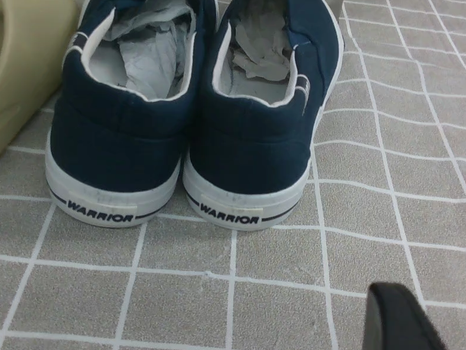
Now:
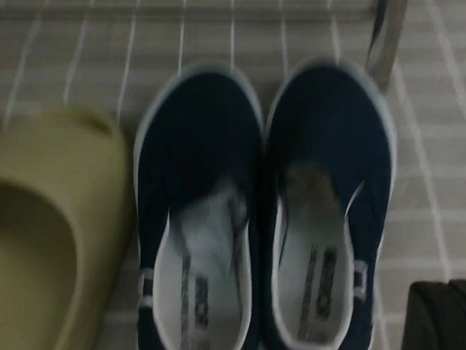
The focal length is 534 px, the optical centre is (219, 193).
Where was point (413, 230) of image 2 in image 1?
[353, 120]
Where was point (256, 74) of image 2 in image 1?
hidden
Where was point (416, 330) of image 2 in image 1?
on the gripper
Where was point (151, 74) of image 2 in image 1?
hidden
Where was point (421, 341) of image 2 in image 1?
on the gripper
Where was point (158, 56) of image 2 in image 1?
hidden
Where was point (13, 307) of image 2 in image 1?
out of view
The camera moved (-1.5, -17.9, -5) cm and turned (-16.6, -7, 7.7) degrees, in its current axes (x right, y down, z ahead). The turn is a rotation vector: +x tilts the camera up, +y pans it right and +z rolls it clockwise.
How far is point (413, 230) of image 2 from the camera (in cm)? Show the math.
Match in image 1: (353, 120)
Lens distortion: small
With the camera's turn undone = (353, 120) rotated by (16.6, 7, -7.7) degrees = (418, -81)
Parallax in y = -81 - 230 = -311 px
Pixels from centre = -81 - 193 = -274 px
Depth = (focal length * move down - pixels from centre * move ahead) / parallax = (534 * (-17.9) - (-274) * (-5)) / (-311) = (-9558.6 - 1370) / (-311) = -10928.6 / (-311) = 35.1 cm
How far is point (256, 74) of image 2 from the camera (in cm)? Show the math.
Match in image 1: hidden, so can't triangulate
Depth: about 43.7 cm
